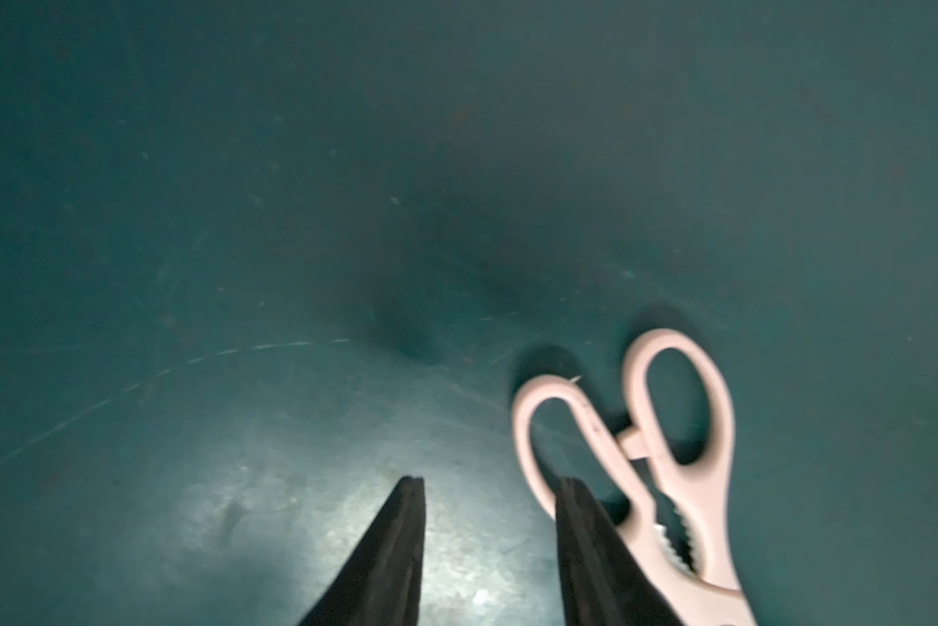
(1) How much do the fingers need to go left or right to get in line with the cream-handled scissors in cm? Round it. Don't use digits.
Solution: eight centimetres right
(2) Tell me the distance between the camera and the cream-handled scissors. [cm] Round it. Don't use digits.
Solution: fourteen centimetres
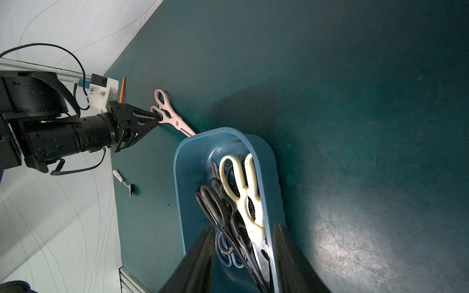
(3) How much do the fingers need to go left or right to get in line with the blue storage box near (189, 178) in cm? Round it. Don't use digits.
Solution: eight centimetres left
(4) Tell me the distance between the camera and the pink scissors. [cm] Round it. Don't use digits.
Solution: thirty-five centimetres
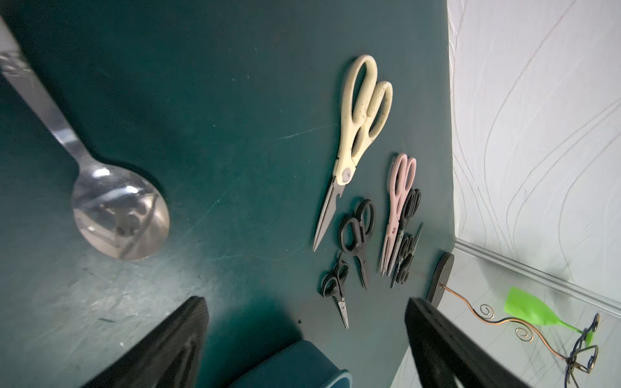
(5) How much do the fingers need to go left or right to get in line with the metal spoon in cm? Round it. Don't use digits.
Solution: ten centimetres left
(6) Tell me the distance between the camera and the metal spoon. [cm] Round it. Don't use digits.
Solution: eleven centimetres
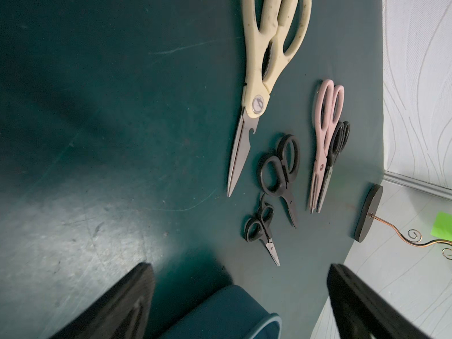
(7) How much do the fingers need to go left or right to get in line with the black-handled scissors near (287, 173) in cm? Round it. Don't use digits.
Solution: six centimetres right
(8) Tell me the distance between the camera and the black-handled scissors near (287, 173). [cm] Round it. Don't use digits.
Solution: twenty-four centimetres
